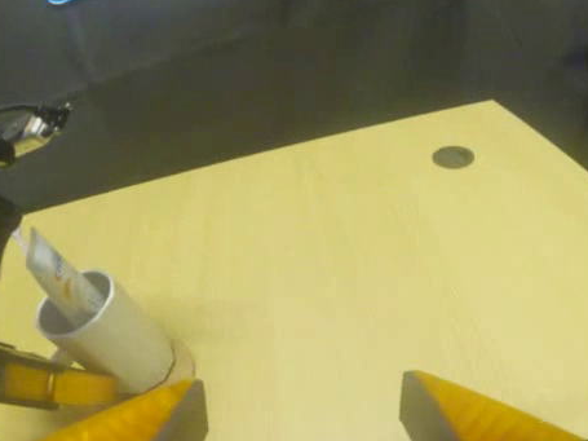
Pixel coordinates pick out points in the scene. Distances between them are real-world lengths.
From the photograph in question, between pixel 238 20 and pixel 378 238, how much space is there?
458 mm

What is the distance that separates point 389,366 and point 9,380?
0.921 ft

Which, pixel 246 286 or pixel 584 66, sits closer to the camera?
pixel 246 286

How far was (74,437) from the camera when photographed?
10.1cm

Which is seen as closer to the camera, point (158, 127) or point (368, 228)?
point (368, 228)

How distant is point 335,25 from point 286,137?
0.245 meters

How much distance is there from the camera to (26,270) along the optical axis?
51.3cm

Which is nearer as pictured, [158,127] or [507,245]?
[507,245]

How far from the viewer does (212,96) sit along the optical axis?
67.6 centimetres

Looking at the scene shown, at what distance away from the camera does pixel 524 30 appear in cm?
61.0

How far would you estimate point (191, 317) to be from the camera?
39.1cm

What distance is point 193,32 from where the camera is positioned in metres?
0.602

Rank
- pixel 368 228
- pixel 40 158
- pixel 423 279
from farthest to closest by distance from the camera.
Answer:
pixel 40 158 → pixel 368 228 → pixel 423 279

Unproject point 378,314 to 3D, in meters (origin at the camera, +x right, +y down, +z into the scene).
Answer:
(0.073, 0.095, 0.351)

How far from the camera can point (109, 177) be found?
763 millimetres

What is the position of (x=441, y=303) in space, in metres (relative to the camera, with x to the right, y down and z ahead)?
(0.130, 0.085, 0.345)

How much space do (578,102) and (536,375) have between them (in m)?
0.744

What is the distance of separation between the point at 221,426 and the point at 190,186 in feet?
1.308

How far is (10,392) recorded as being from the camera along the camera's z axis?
0.679 feet

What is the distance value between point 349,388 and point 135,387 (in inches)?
7.01

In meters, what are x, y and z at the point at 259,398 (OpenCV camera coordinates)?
(-0.028, 0.164, 0.306)

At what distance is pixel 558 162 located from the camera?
0.461 metres

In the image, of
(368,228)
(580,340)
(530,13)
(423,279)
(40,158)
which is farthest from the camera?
(40,158)
